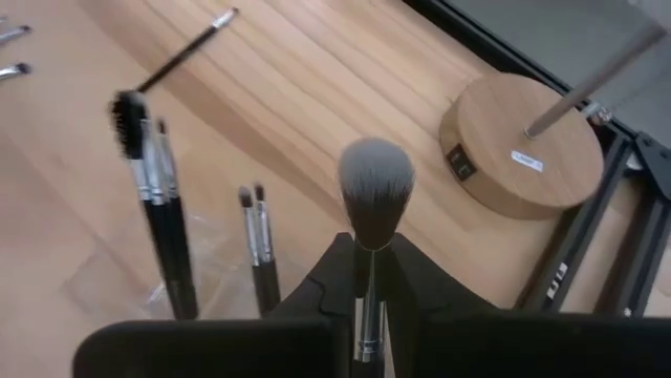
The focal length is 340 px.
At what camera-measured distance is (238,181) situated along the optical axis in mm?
267

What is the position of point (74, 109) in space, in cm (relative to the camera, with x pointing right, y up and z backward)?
(-20.5, 6.5, -26.8)

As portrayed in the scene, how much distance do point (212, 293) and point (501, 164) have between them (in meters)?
0.243

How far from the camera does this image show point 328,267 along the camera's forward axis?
0.260 feet

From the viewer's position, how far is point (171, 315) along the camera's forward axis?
0.720ft

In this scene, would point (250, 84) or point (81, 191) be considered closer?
point (81, 191)

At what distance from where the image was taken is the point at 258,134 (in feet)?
0.943

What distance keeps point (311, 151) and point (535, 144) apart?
0.193 meters

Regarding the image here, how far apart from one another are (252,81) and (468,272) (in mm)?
247

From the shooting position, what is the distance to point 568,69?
43.2 centimetres

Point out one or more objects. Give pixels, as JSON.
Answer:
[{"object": "fluffy round-headed brush", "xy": [374, 189]}]

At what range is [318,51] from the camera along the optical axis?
1.111ft

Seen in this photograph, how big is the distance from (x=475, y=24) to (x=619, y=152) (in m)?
0.195

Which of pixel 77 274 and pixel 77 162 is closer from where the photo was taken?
pixel 77 274

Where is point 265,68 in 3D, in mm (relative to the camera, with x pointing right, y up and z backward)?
(-62, 114, -318)

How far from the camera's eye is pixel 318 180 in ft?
0.917

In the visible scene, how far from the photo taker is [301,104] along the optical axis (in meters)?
0.309

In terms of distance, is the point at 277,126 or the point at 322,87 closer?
the point at 277,126
